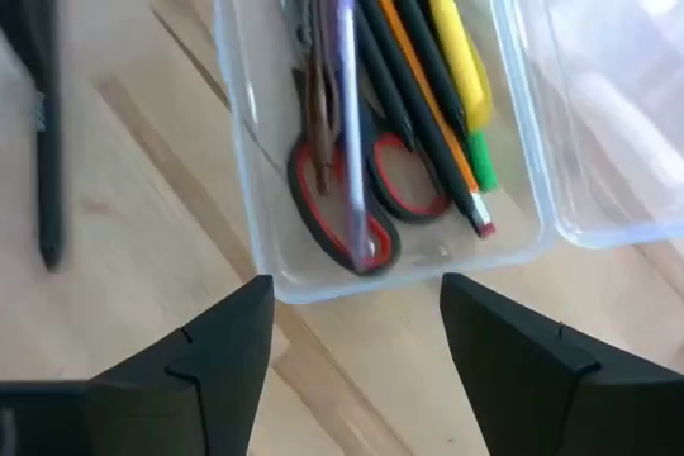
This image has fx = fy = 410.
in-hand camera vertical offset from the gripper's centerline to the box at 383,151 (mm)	21 up
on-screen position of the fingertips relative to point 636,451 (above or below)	above
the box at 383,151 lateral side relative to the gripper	right
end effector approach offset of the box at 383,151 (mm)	103
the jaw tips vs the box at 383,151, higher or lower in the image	lower
